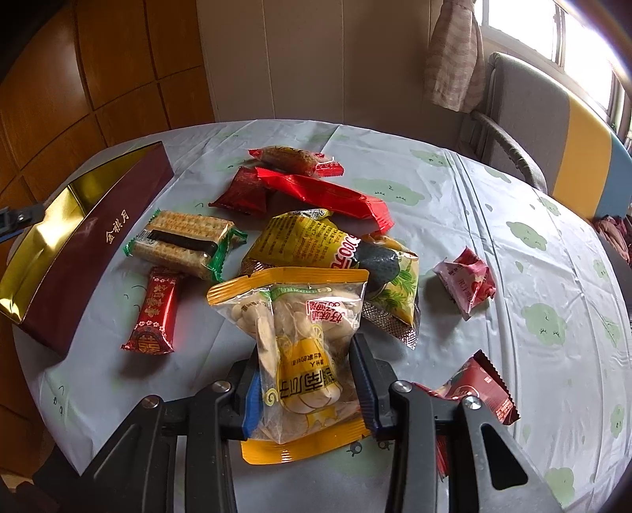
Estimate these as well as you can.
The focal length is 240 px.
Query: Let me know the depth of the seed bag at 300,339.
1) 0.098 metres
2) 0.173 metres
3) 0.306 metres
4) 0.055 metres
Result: 1) 0.098 metres
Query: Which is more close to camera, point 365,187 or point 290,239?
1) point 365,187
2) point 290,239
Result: 2) point 290,239
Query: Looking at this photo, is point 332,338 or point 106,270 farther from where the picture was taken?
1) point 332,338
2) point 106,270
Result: 2) point 106,270
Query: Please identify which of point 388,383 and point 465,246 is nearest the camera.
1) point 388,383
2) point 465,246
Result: 1) point 388,383
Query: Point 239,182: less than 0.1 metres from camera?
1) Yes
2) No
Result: 2) No
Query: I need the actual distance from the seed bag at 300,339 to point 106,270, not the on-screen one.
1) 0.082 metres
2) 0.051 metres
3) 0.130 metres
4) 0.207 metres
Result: 4) 0.207 metres
